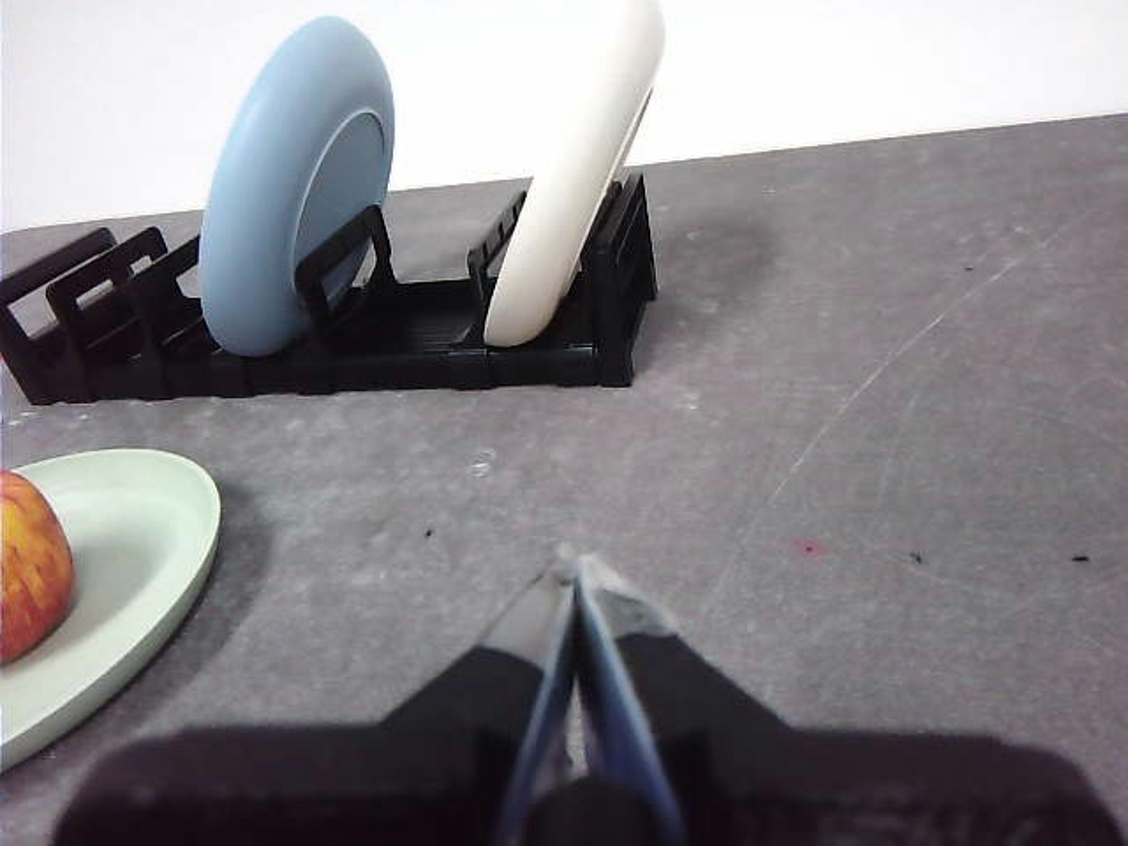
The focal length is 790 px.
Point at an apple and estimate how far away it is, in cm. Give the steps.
Location: (27, 564)
Edge pixels: (37, 489), (37, 645)
Size in pixels = 645 - 489 = 156 px
True size ~ 6.2 cm
Depth = focal length * true size / size in pixels = 790 * 6.2 / 156 = 31.4 cm
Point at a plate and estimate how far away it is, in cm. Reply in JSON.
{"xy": [124, 582], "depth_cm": 34.9}
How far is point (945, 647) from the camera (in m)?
0.253
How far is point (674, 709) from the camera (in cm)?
8.3
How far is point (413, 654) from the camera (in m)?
0.289
